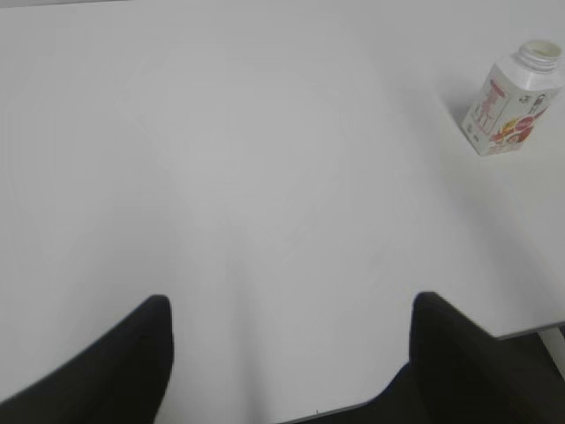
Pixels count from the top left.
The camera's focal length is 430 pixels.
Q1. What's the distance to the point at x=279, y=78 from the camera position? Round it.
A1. Roughly 49 centimetres

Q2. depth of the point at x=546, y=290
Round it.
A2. Roughly 34 centimetres

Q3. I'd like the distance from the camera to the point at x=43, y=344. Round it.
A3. Roughly 30 centimetres

